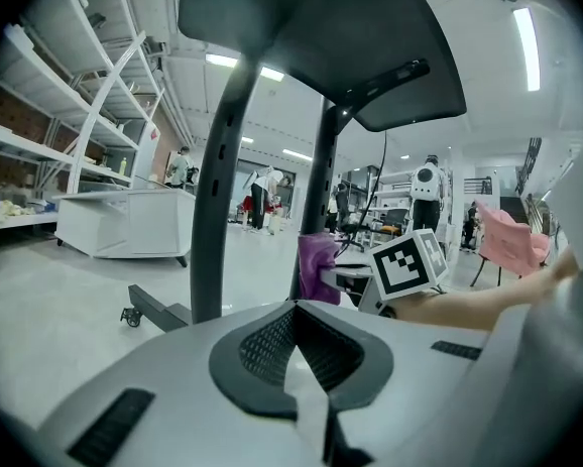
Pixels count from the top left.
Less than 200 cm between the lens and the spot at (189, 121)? no
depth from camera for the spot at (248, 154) It's about 507.6 cm away.
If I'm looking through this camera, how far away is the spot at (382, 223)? About 307.3 cm.
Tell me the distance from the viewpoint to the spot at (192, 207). Around 96.8 cm.
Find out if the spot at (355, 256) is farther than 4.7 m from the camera no
